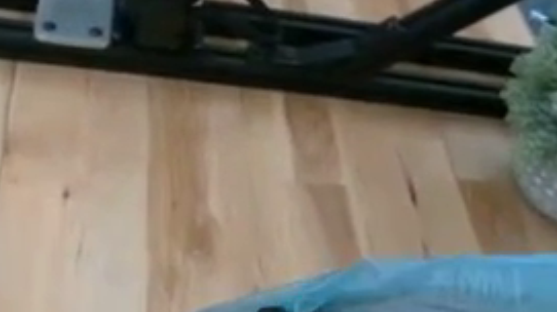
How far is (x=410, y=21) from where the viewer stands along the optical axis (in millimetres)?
488

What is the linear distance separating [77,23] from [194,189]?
5.91 inches

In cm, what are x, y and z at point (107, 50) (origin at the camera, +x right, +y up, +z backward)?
(-11.9, 7.3, -46.9)

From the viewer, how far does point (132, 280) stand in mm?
366

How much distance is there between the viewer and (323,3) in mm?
605

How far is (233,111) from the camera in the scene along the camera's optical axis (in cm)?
48.3

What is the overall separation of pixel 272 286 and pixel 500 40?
0.35 m

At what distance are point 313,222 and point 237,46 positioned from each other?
0.16 metres

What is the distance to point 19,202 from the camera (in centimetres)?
38.1

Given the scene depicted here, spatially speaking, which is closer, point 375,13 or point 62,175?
point 62,175

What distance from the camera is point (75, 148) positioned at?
1.378 feet

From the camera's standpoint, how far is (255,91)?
50.3 centimetres

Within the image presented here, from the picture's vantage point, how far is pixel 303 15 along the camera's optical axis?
0.54 meters

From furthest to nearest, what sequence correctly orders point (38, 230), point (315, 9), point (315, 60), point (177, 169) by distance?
point (315, 9) > point (315, 60) > point (177, 169) > point (38, 230)

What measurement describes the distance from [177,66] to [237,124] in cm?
6.0

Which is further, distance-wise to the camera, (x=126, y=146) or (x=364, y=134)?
(x=364, y=134)

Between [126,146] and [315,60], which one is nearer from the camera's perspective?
[126,146]

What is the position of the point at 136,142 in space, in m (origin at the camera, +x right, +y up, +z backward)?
(-0.094, 0.008, -0.438)

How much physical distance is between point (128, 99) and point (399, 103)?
0.21m

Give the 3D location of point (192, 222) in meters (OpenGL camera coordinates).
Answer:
(-0.053, -0.041, -0.405)

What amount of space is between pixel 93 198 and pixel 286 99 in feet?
0.57

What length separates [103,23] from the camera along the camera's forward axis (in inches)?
18.62

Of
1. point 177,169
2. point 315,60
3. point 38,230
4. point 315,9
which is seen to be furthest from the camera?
point 315,9
